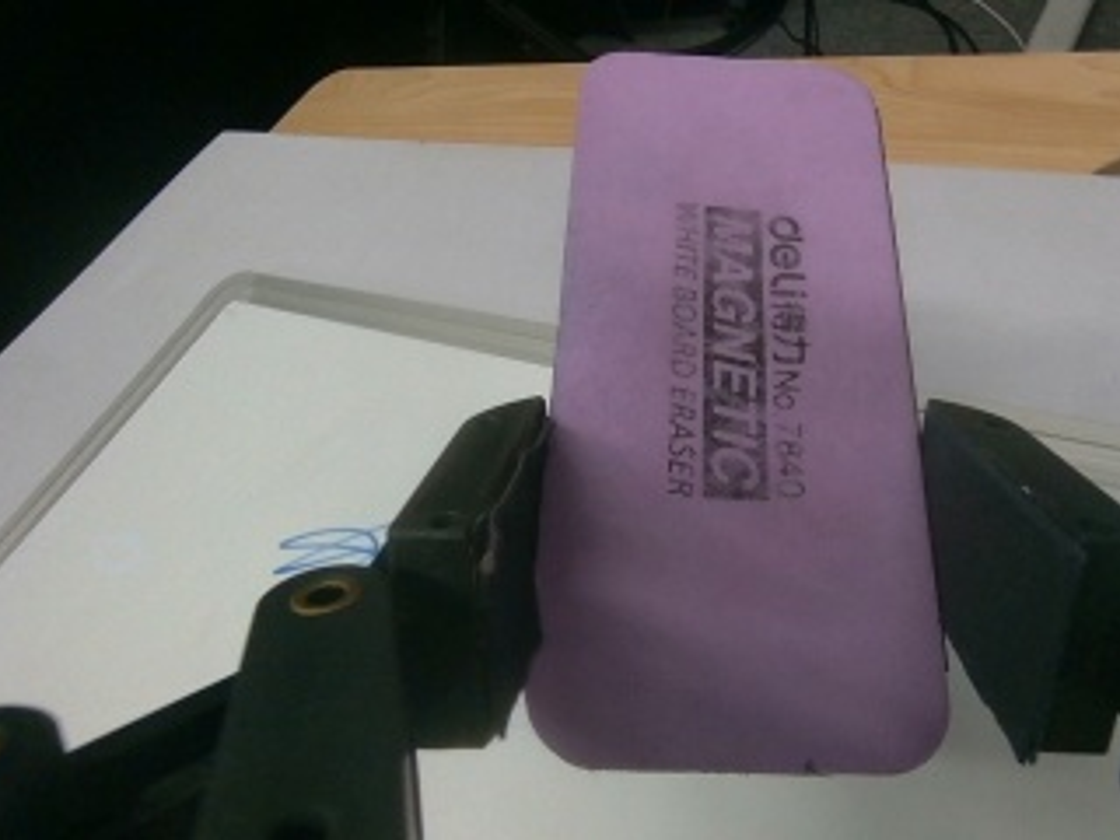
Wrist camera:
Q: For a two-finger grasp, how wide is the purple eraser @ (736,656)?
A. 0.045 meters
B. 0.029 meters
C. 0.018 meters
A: A.
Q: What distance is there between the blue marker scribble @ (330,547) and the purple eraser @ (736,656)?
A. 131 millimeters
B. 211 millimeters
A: B.
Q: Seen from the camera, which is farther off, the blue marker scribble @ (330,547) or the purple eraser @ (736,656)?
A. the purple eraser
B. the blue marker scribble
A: B.
